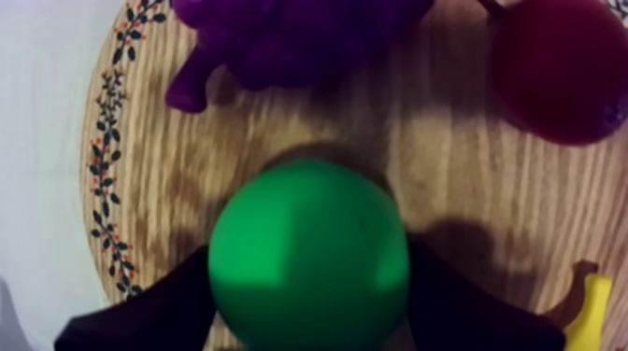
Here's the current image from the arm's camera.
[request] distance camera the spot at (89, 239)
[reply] Its depth is about 0.172 m.
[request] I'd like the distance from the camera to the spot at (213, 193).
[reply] I'd say 0.153 m.
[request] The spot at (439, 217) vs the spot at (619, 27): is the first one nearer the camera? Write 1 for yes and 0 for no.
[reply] 0
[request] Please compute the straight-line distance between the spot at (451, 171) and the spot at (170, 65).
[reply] My estimate is 0.126 m.
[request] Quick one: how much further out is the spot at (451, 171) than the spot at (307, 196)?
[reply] About 0.024 m further away.
